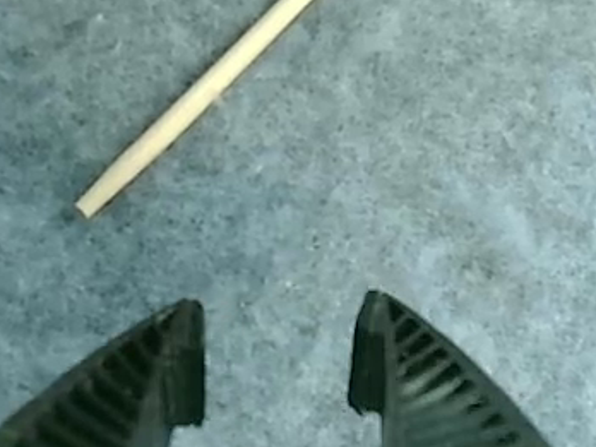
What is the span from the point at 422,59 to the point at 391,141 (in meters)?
0.024

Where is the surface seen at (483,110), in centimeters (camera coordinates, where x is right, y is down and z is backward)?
(4.5, -2.8, -18.9)

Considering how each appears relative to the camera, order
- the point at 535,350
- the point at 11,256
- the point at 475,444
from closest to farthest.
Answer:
the point at 475,444 → the point at 11,256 → the point at 535,350

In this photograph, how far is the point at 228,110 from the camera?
172mm

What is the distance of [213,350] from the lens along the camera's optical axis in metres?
0.160

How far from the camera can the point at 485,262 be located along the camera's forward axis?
0.589 ft

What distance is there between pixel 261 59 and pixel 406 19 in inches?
1.55

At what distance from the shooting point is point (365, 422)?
0.164 metres

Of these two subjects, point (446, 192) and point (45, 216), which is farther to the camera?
point (446, 192)

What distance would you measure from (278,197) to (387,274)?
30mm

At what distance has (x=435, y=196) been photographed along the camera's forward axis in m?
0.180

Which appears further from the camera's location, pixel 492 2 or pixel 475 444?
pixel 492 2

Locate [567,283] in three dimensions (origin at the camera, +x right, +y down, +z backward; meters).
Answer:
(0.062, 0.014, -0.184)

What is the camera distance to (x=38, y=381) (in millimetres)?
150

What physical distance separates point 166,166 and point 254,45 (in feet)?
0.112

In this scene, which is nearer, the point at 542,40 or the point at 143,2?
the point at 143,2

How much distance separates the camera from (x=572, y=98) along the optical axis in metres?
0.196

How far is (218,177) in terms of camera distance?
6.62 inches

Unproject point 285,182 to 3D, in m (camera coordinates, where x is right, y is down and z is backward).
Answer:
(-0.003, -0.009, -0.172)

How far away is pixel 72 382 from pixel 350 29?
4.48 inches

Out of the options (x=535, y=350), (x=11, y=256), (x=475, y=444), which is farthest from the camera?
(x=535, y=350)

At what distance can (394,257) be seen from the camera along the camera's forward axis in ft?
0.571
